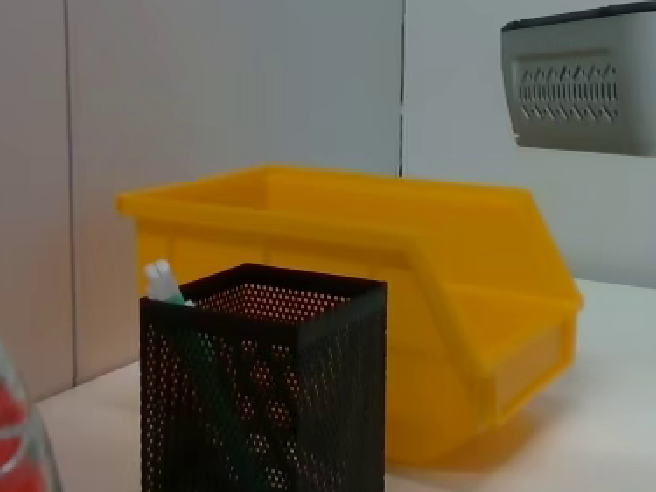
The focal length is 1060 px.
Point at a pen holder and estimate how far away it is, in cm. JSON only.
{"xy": [263, 380], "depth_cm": 38.3}
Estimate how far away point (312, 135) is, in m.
0.83
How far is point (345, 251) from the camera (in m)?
0.50
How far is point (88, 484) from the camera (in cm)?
49.6
